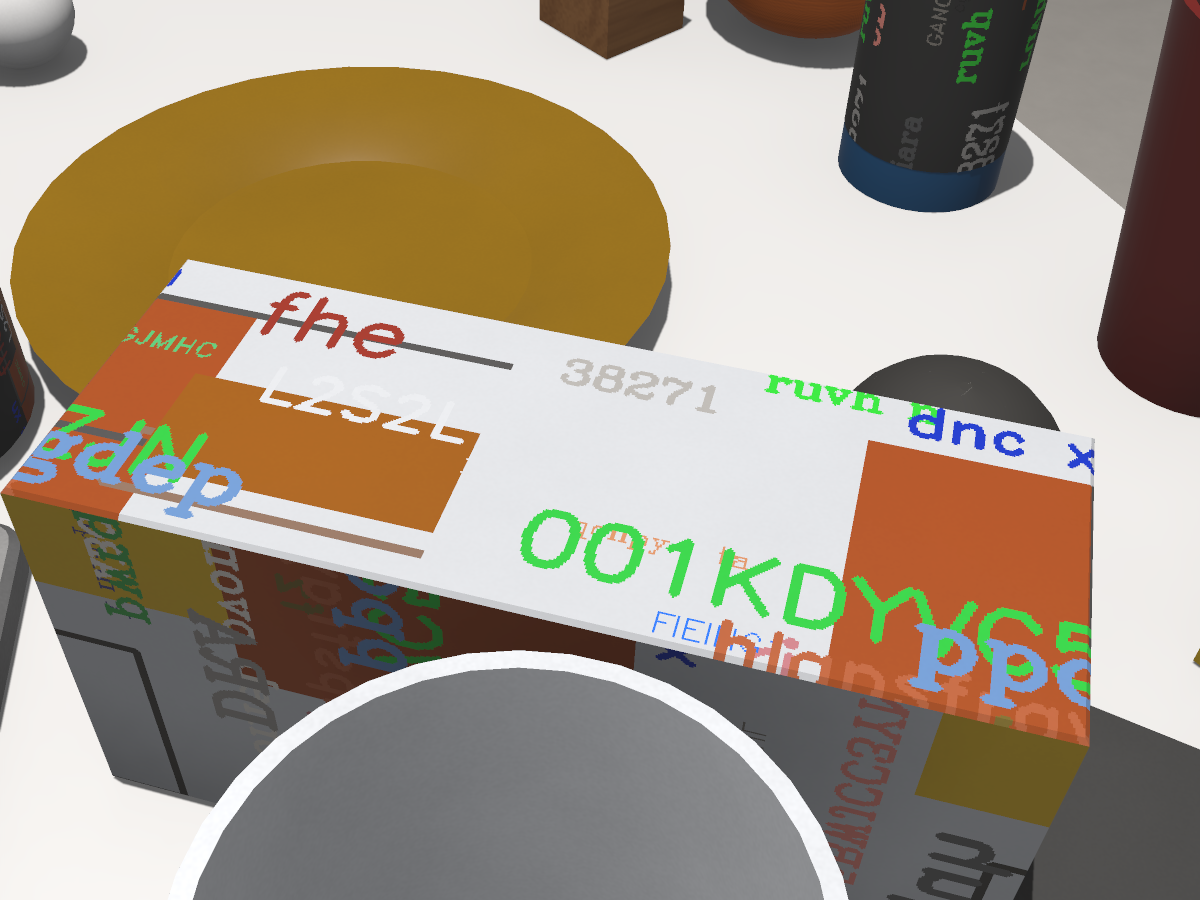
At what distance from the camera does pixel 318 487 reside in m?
0.229

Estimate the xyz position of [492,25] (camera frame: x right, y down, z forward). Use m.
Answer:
(-0.040, -0.160, 0.520)

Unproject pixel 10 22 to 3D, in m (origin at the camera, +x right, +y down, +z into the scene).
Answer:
(-0.196, -0.142, 0.461)

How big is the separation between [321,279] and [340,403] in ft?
0.547

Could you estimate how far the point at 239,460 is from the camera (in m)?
0.233

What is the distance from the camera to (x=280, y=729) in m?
0.256

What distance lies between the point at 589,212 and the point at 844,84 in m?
0.135

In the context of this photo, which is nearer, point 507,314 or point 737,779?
point 737,779

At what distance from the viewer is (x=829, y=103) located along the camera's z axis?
0.488 meters

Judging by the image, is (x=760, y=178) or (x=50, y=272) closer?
(x=50, y=272)

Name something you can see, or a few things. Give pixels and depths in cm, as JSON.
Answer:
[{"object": "box", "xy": [578, 522], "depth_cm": 22.5}]

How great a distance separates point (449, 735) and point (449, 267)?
0.230 meters

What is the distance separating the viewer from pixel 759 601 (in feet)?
0.705

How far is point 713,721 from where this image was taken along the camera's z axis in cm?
18.8

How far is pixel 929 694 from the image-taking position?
20.3 centimetres

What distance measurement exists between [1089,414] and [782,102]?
0.565ft

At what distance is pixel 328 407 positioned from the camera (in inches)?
9.56
